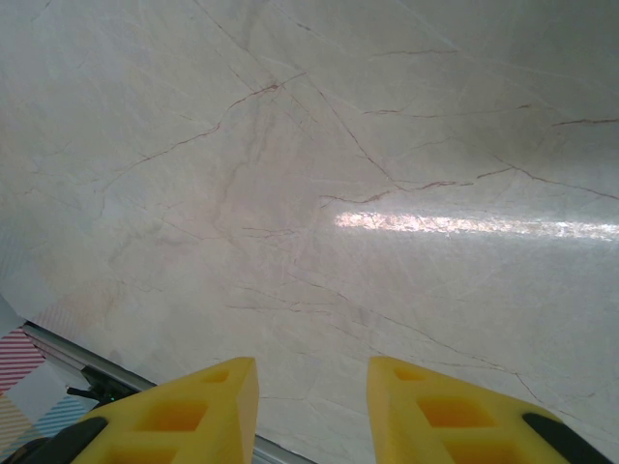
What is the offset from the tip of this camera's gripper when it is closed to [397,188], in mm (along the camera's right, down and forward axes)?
(30, -50, 39)

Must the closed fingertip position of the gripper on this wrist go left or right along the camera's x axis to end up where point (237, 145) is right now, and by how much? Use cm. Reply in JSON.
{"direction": "left", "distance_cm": 3.0}

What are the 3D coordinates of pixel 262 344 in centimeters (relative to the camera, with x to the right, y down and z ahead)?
(-2.7, 7.0, 23.9)

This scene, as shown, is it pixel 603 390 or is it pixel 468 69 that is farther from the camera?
pixel 603 390

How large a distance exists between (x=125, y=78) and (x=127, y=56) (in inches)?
0.46

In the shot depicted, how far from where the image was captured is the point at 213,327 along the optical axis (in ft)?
0.86

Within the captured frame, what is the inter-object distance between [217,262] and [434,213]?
130mm

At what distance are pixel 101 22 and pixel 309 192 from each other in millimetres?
118

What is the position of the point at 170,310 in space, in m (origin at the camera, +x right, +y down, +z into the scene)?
(-0.101, 0.058, 0.286)

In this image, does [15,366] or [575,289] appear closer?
[575,289]

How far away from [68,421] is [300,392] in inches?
27.85

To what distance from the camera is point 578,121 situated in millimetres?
94

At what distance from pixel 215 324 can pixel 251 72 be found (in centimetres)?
17.6

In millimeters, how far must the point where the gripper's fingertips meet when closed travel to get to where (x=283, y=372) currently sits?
162

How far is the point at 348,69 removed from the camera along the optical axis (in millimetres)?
118

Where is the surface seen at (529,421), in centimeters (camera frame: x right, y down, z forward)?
(3.6, 3.0, 6.0)

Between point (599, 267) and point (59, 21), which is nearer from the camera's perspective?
point (599, 267)

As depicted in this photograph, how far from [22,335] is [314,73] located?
0.77 m

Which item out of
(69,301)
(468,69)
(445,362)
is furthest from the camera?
(69,301)

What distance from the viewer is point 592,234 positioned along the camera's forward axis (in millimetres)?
106

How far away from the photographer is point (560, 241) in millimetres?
112

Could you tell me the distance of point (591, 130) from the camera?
0.09 meters

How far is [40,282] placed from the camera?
0.44 m

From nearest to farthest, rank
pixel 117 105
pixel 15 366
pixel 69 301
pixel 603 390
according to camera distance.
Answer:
pixel 603 390
pixel 117 105
pixel 69 301
pixel 15 366

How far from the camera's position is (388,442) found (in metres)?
0.07

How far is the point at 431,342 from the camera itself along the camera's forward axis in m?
0.16

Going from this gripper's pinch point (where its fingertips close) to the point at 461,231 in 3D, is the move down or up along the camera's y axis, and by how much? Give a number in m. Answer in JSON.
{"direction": "up", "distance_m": 0.036}
